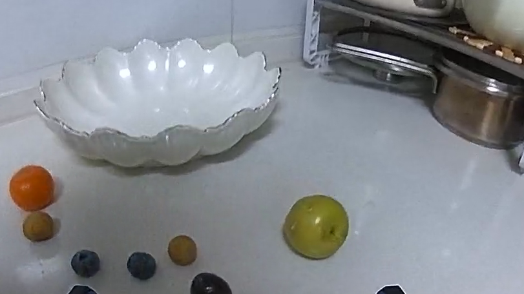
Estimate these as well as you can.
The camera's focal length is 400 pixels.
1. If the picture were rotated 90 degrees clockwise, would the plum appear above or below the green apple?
Above
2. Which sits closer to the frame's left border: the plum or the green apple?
The plum
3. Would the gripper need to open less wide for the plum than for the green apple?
Yes
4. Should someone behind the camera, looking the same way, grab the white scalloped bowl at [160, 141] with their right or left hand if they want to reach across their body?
Right
